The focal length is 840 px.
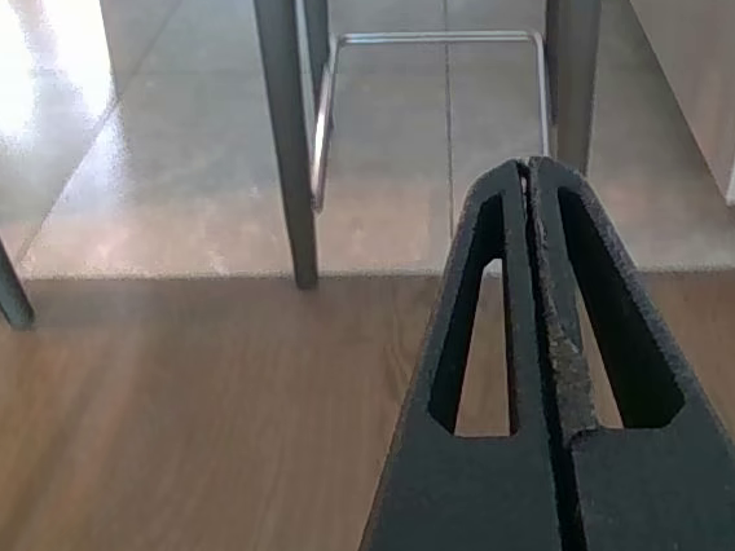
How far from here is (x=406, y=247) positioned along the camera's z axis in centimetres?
121.4

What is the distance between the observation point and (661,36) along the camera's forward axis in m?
1.367

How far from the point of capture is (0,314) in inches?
45.91

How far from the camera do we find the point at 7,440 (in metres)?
1.009

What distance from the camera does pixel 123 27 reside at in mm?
1848

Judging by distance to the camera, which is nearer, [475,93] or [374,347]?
[374,347]

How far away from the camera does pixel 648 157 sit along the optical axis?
134.4 centimetres

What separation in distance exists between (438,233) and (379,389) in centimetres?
30.6

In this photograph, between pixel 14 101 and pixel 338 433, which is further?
pixel 14 101

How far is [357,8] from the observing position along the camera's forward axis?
1865 millimetres

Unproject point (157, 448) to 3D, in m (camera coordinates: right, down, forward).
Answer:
(-0.230, 0.190, 0.983)

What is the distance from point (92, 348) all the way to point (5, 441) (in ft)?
0.494

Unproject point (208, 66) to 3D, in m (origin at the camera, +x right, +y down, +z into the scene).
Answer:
(-0.310, -0.418, 1.686)

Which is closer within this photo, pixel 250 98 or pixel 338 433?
pixel 338 433

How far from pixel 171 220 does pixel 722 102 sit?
32.15 inches

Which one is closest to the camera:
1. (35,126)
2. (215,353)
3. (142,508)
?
(142,508)

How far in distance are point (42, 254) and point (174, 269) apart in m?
0.202

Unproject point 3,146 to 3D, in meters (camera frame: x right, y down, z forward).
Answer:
(-0.615, -0.223, 1.491)

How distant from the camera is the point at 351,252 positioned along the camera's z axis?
1.212 m

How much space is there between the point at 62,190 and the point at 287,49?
59.6cm

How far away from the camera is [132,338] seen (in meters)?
1.119

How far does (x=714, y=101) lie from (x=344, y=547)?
75.6cm

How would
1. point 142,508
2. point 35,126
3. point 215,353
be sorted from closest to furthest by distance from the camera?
point 142,508 → point 215,353 → point 35,126
